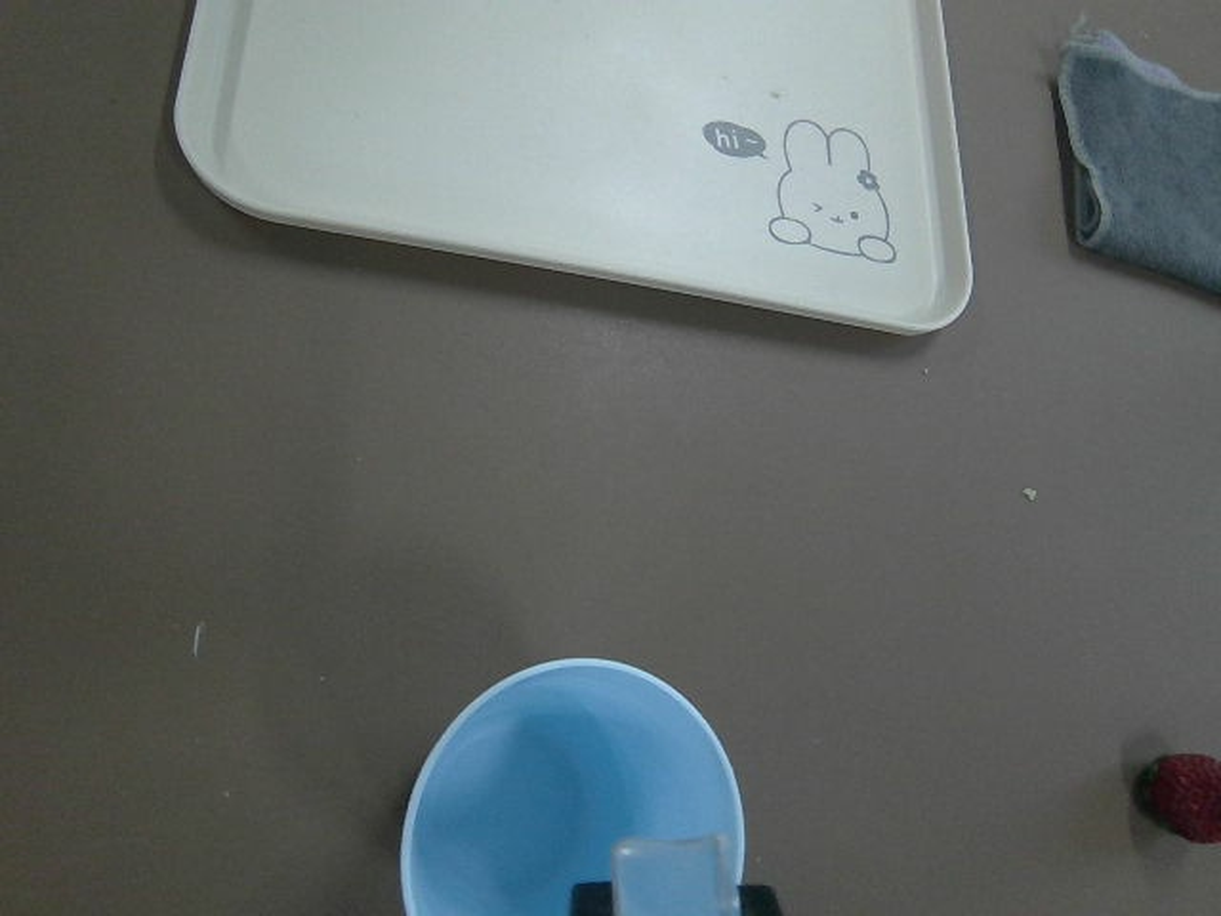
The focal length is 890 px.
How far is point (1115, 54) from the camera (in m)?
0.444
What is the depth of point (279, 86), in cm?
30.7
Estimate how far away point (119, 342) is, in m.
0.268
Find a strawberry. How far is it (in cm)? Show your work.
Position in the image: (1179, 783)
Opposite edges: (1178, 754), (1178, 832)
Size in the image = 832 − 754 = 78 px
Real size ≈ 2.8 cm
Depth = focal length × real size ÷ size in the image = 890 × 2.8 ÷ 78 = 31.9 cm
